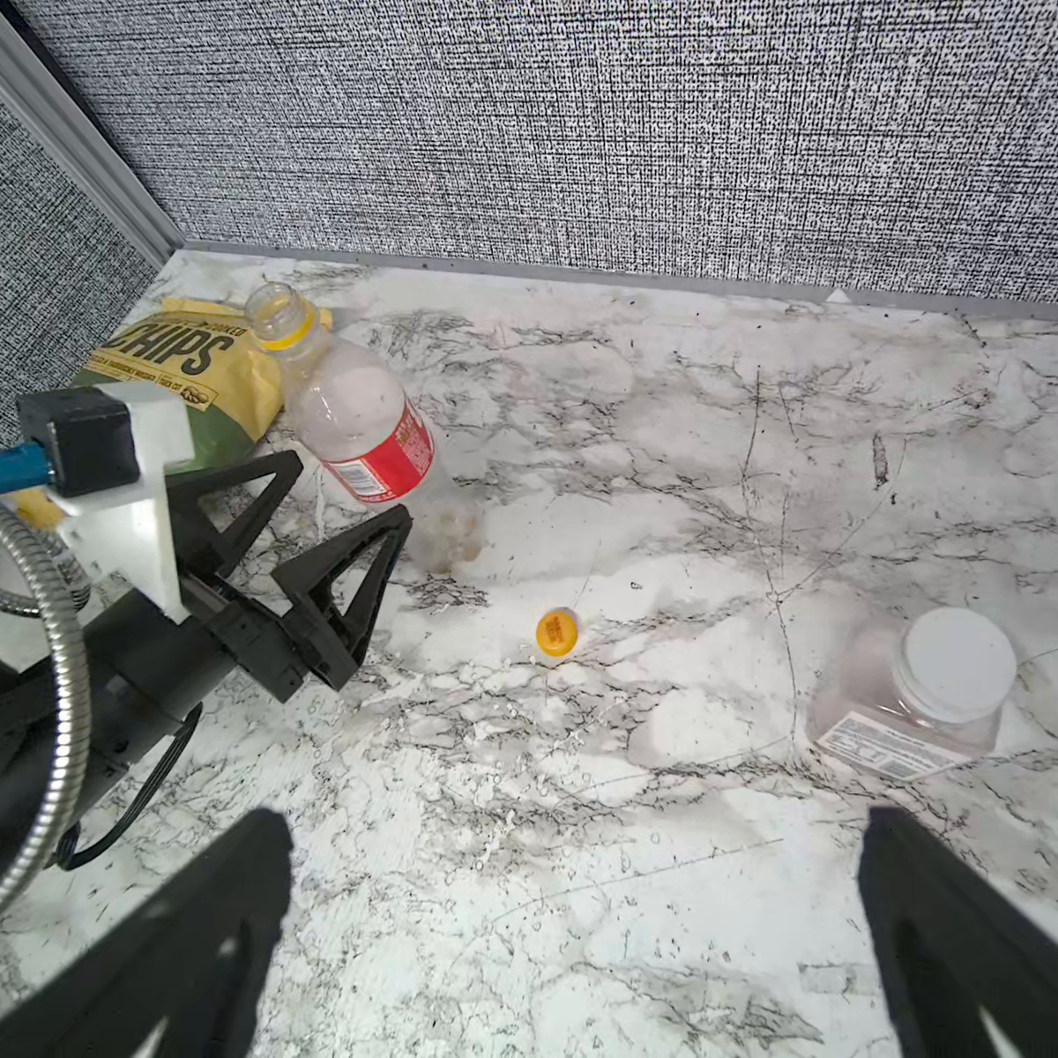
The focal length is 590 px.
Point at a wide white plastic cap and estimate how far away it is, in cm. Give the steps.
Location: (956, 663)
Endpoints: (924, 712), (986, 618)
Apparent size = sqrt((986 - 924)**2 + (712 - 618)**2) = 113 px
True size ~ 4.3 cm
Distance from the camera = focal length * true size / apparent size = 590 * 4.3 / 113 = 22.5 cm
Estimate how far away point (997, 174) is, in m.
0.443
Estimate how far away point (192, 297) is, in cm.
67.8
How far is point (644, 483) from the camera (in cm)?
47.4
